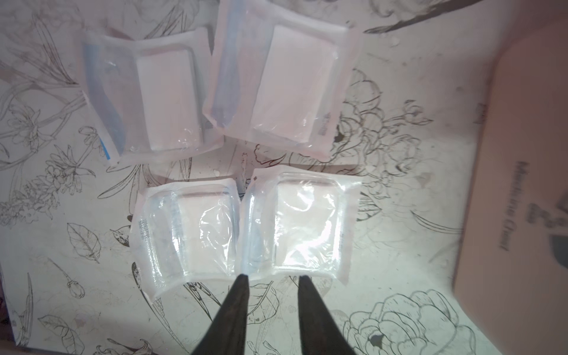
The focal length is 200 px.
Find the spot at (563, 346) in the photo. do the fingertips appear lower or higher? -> higher
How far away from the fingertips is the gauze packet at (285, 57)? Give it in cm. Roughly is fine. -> 15
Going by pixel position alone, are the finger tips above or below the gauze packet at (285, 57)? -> below
